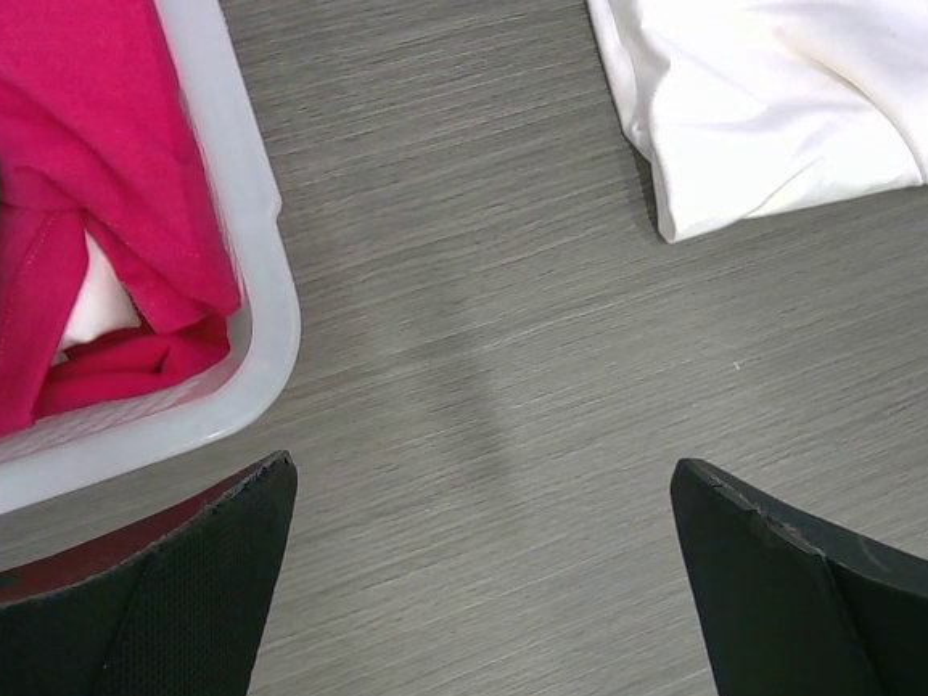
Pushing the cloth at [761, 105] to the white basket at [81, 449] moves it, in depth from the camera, closer
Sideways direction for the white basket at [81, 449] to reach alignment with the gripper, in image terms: right.
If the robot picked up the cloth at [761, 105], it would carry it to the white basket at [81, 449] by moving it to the left in the frame.
